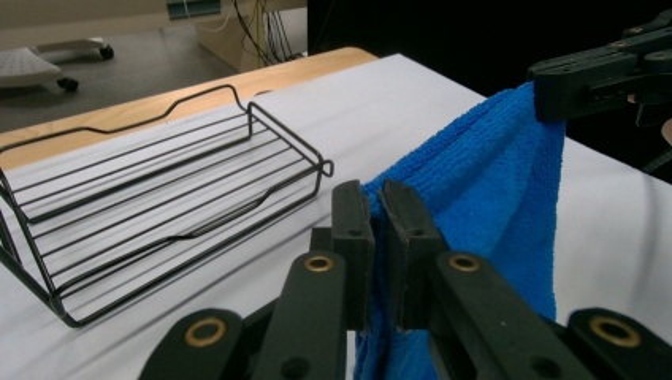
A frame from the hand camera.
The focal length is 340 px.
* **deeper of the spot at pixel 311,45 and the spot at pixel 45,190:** the spot at pixel 311,45
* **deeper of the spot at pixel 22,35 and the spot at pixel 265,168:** the spot at pixel 22,35
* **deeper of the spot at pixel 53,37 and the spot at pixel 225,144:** the spot at pixel 53,37
